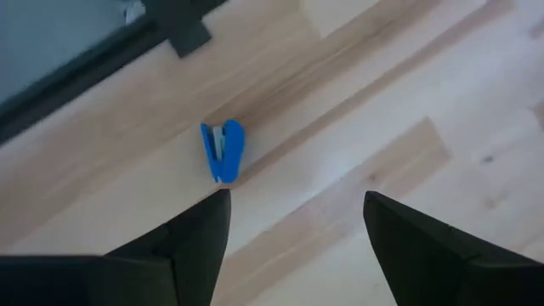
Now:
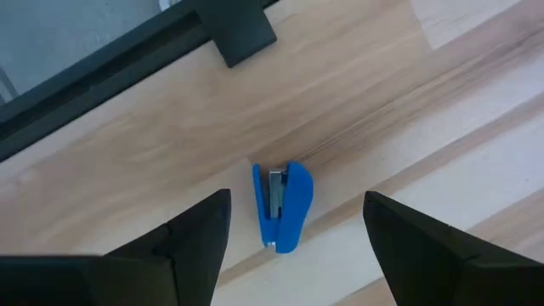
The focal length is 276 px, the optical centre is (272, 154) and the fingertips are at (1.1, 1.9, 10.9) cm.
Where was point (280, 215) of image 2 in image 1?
[223, 156]
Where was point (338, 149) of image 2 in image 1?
[265, 109]
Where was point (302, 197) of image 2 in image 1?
[238, 142]
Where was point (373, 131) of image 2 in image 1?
[288, 95]
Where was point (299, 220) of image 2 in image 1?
[237, 158]
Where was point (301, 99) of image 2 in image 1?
[234, 77]
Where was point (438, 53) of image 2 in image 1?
[326, 39]
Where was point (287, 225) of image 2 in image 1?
[229, 163]
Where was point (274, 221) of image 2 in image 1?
[220, 160]
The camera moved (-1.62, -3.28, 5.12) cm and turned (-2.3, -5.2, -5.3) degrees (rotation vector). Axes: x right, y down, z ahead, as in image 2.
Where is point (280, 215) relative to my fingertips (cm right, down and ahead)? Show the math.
In image 1: (223, 156)
Lens distortion: small
Corrected for the turn = (223, 156) rotated by (2.3, 5.2, 5.3) degrees = (249, 142)
Parallax in y = 142 − 215 = -73 px
Pixels from centre = 142 − 154 = -12 px
Depth = (focal length × move down − pixels from centre × move ahead) ÷ parallax = (276 × (-3.28) − (-12) × 5.12) ÷ (-73) = (-905.28 − (-61.44)) ÷ (-73) = -843.84 ÷ (-73) = 11.6 cm
Right of the camera = (x − centre x) × depth ÷ focal length = (280 − 272) × 11.6 ÷ 276 = 0.3 cm
Down from the camera = (y − centre y) × depth ÷ focal length = (215 − 154) × 11.6 ÷ 276 = 2.6 cm
From the fingertips = (right, down, depth) − fingertips = (0.3, 2.6, 11.6) − (1.1, 1.9, 10.9) = (-0.8, 0.7, 0.7) cm
Between the fingers? yes
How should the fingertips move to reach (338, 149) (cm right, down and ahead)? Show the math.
In image 1: (265, 109)
Lens distortion: small
Corrected for the turn = (265, 109) rotated by (2.3, 5.2, 5.3) degrees = (295, 98)
Parallax in y = 98 − 149 = -51 px
Pixels from centre = 98 − 154 = -56 px
Depth = (focal length × move down − pixels from centre × move ahead) ÷ parallax = (276 × (-3.28) − (-56) × 5.12) ÷ (-51) = (-905.28 − (-286.72)) ÷ (-51) = -618.56 ÷ (-51) = 12.1 cm
Right of the camera = (x − centre x) × depth ÷ focal length = (338 − 272) × 12.1 ÷ 276 = 2.9 cm
Down from the camera = (y − centre y) × depth ÷ focal length = (149 − 154) × 12.1 ÷ 276 = -0.2 cm
From the fingertips = (right, down, depth) − fingertips = (2.9, -0.2, 12.1) − (1.1, 1.9, 10.9) = (1.8, -2.1, 1.2) cm
Between the fingers? no
